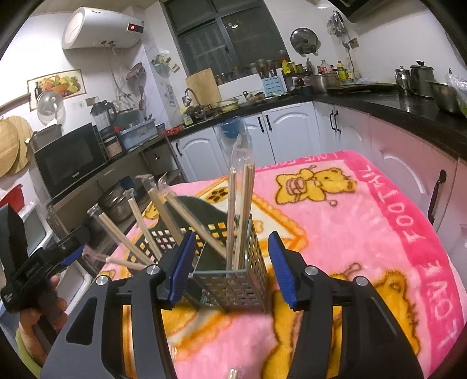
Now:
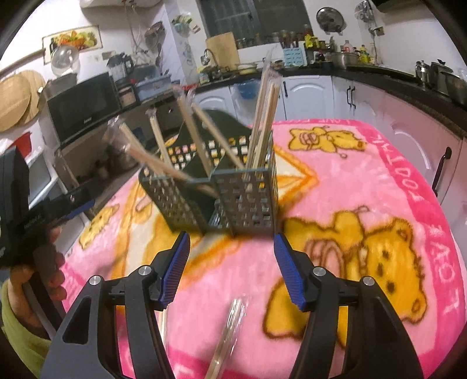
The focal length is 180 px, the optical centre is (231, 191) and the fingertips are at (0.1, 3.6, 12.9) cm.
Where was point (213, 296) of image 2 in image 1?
[212, 367]
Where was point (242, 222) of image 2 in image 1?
[232, 302]
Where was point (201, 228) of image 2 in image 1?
[194, 305]
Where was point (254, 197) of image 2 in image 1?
[239, 288]
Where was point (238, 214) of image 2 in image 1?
[226, 298]
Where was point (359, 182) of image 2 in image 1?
[350, 234]
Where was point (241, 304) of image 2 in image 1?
[237, 374]
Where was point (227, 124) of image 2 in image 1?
[204, 210]
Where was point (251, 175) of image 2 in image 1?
[232, 275]
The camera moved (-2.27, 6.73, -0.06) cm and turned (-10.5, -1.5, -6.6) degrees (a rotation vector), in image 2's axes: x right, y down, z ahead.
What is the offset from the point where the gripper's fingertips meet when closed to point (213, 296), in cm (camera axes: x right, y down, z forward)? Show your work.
Match in image 1: (212, 367)
Lens distortion: too large to triangulate
Depth ≈ 18.1 cm
Right of the camera ≈ -2.1 cm
Down from the camera ≈ 12.1 cm
From the fingertips = (right, down, depth) - fingertips = (-2.1, 12.1, 18.1) - (0.1, 3.6, 12.9) = (-2.2, 8.5, 5.2) cm
Would the fingertips close on that exact spot? no
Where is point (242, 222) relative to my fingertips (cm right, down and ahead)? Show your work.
Match in image 1: (232, 302)
Lens distortion: too large to triangulate
Depth ≈ 22.7 cm
Right of the camera = (x - centre x) · depth / focal length = (242 - 231) · 22.7 / 180 = 1.4 cm
Down from the camera = (y - centre y) · depth / focal length = (222 - 191) · 22.7 / 180 = 3.9 cm
From the fingertips = (right, down, depth) - fingertips = (1.4, 3.9, 22.7) - (0.1, 3.6, 12.9) = (1.3, 0.3, 9.8) cm
Would the fingertips close on that exact spot? no
